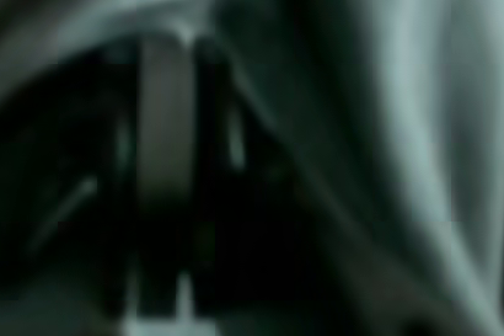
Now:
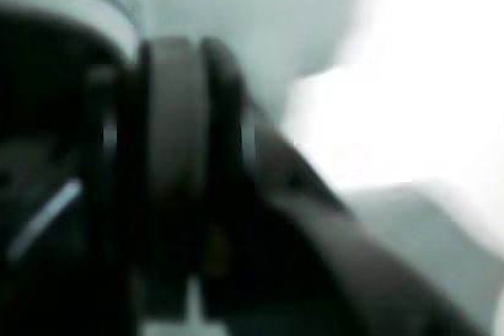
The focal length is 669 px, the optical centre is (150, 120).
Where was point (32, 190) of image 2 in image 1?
on the gripper
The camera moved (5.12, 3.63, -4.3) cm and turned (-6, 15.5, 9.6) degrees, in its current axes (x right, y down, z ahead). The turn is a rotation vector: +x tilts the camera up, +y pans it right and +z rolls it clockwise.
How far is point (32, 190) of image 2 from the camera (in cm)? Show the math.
Match in image 1: it moves with the camera, so can't triangulate
Depth by eye ≈ 8.4 cm
